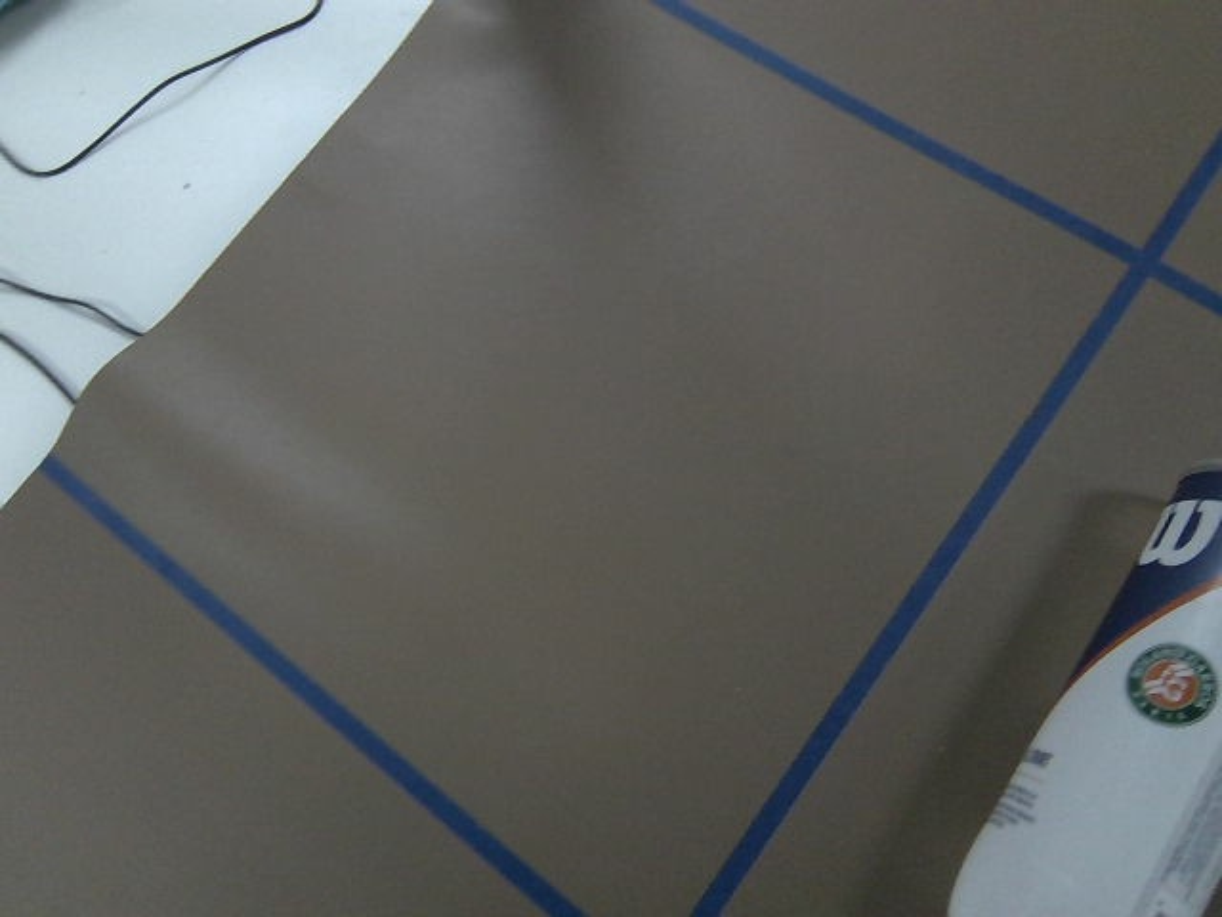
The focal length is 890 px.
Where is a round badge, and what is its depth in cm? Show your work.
Pixel: (1173, 682)
Endpoints: (1172, 644), (1172, 725)
Span in the image = 725 - 644 = 81 px
Physical span ≈ 3.0 cm
Depth = focal length * physical span / span in the image = 890 * 3.0 / 81 = 33.0 cm
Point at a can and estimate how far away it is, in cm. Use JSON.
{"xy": [1104, 822], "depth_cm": 32.0}
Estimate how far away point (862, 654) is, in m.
0.404
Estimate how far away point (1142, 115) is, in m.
0.454
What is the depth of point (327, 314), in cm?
46.9
